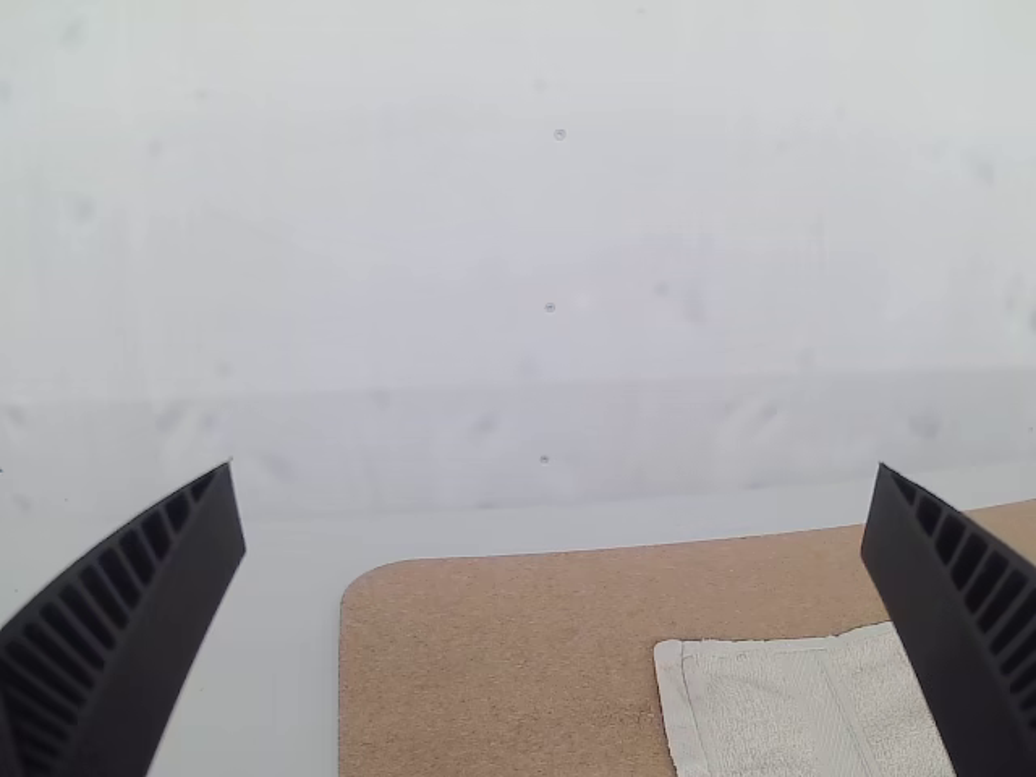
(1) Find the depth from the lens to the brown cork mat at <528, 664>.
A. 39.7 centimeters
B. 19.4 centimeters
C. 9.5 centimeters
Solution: A
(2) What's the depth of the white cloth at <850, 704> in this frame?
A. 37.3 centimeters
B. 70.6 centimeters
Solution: A
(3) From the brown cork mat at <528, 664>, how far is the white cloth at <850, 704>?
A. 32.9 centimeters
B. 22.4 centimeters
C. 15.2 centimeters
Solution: C
